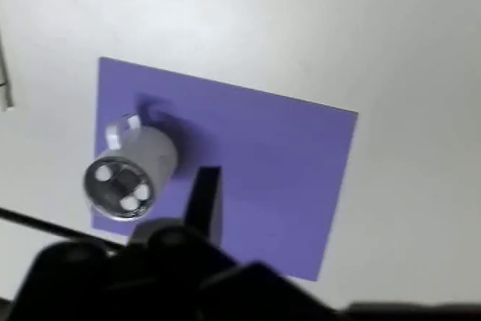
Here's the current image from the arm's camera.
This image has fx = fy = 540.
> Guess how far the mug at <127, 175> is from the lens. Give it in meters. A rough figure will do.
The mug at <127, 175> sits about 0.61 m away.
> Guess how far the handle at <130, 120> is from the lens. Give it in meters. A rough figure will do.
The handle at <130, 120> sits about 0.67 m away.
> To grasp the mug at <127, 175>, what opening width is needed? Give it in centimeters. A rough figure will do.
About 8 cm.
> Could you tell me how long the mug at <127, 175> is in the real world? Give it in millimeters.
Looks like 119 mm.
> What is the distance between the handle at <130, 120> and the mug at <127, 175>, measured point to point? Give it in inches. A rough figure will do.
Looks like 3 in.
